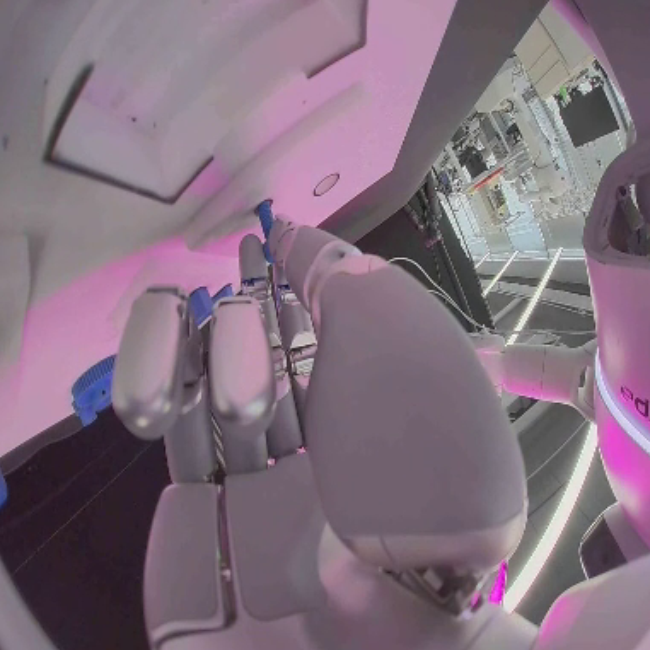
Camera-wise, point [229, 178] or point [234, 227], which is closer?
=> point [229, 178]
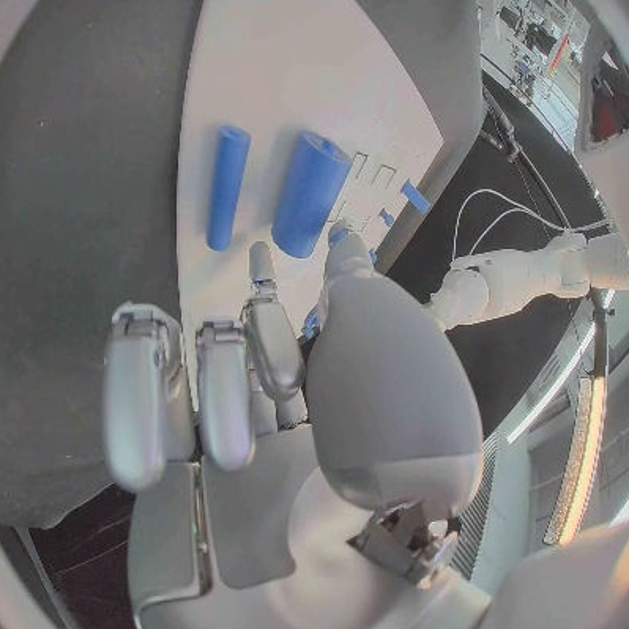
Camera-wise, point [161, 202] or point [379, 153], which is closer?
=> point [161, 202]
